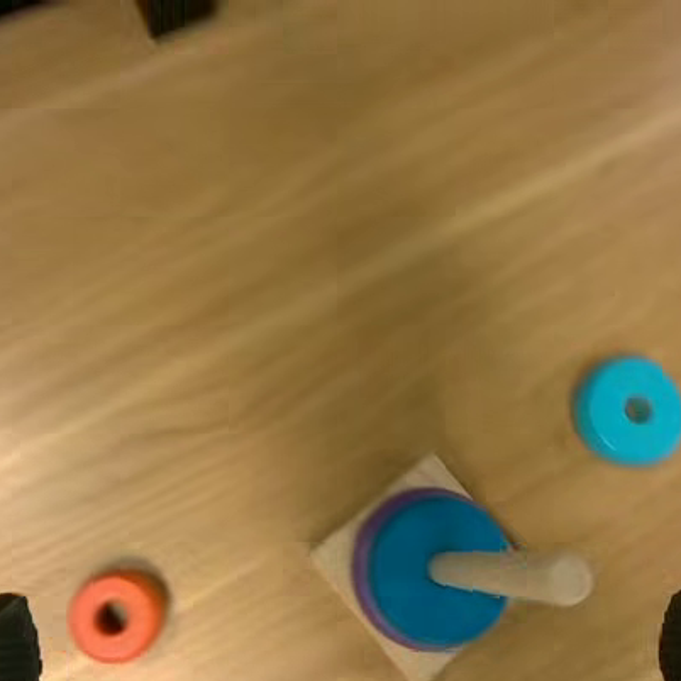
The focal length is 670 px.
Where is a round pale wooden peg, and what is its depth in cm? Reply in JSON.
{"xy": [532, 576], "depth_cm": 18.7}
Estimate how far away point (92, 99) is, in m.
0.386
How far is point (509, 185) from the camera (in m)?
0.408
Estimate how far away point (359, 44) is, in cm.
41.6
